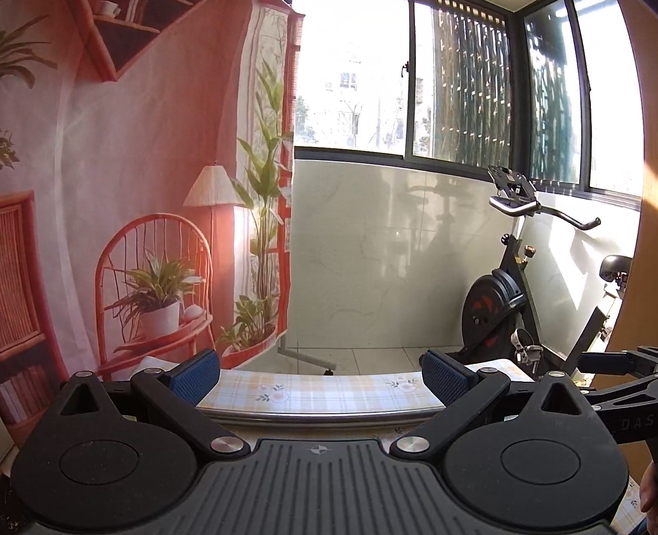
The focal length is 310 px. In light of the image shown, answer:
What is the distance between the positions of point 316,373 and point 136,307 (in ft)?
3.083

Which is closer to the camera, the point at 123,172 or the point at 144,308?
the point at 123,172

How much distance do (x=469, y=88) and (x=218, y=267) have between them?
1.751 meters

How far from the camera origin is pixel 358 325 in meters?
1.661

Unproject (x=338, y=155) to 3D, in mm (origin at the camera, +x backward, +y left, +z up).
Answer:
(-1500, -47, 556)

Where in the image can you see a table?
[326,393]

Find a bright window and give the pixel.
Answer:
(368, 76)

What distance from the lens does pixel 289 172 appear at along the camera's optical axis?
4.160 feet

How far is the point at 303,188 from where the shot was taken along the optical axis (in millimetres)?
1449

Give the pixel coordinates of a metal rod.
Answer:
[317, 416]

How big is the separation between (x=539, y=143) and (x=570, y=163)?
0.317 m

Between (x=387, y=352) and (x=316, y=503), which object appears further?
(x=387, y=352)

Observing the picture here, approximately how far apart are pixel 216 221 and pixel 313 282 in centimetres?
72.6

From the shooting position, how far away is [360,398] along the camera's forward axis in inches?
22.78

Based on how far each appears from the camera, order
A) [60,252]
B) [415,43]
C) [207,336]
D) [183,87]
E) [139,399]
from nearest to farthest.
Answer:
[139,399] → [60,252] → [183,87] → [207,336] → [415,43]

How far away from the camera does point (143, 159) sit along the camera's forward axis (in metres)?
0.632

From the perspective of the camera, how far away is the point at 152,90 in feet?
1.961

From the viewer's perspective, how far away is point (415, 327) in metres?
1.715

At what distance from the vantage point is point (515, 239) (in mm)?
1205

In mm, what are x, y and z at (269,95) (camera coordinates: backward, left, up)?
(-1041, 216, 642)
